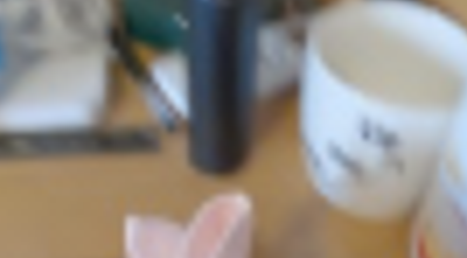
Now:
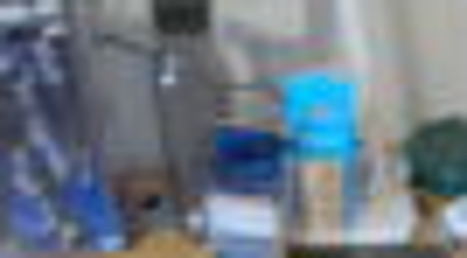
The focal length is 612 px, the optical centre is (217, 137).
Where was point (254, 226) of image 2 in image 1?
out of view
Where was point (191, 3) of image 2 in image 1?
out of view
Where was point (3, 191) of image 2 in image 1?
out of view
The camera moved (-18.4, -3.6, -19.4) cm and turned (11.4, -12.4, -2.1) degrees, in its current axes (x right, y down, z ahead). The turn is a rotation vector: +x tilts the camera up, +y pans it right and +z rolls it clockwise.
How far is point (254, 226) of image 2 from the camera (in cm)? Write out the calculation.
In image 1: out of view, so can't triangulate
Depth ~ 53.6 cm
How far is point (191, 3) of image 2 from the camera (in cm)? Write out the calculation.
In image 1: out of view, so can't triangulate
Depth ~ 50.4 cm
